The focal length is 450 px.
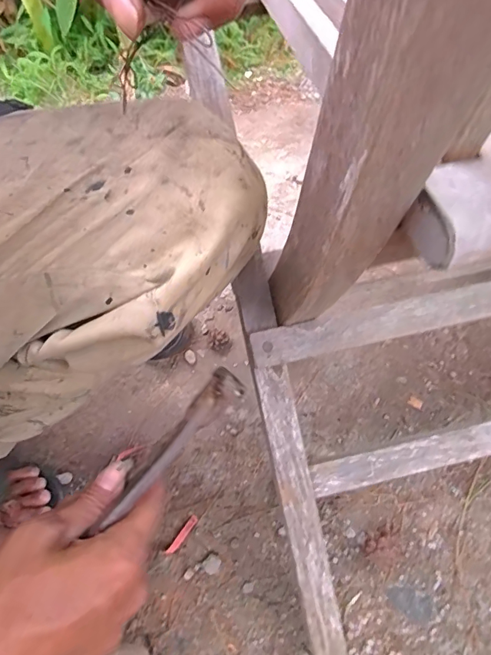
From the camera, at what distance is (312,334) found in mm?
368

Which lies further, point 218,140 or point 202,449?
point 202,449

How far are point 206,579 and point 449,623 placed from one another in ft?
0.772

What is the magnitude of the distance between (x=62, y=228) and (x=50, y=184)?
0.026m

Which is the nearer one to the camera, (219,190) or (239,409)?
(219,190)

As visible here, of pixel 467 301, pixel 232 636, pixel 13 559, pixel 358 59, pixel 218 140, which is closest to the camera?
pixel 358 59

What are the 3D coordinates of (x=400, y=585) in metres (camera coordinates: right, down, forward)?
(0.153, 0.256, 0.445)

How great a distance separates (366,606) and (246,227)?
38.3cm

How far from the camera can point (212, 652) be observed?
16.41 inches

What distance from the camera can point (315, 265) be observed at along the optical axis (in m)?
0.237

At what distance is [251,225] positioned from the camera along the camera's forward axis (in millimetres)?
298

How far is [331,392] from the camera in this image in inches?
23.67

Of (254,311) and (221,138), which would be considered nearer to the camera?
(221,138)

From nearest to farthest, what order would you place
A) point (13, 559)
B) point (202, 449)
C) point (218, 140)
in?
point (13, 559) → point (218, 140) → point (202, 449)

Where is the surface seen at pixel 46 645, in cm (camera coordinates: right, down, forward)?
(-9.5, 15.1, 21.3)

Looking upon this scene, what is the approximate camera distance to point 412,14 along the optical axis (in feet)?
0.334

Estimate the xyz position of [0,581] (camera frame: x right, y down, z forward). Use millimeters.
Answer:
(-119, 124, 218)

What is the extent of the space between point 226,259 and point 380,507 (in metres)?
0.358

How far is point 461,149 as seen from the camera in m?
0.182

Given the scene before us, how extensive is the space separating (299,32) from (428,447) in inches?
13.55

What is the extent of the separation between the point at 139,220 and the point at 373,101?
0.165m

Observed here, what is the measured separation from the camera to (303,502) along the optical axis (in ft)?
1.273

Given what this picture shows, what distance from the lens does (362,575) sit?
45.4 centimetres
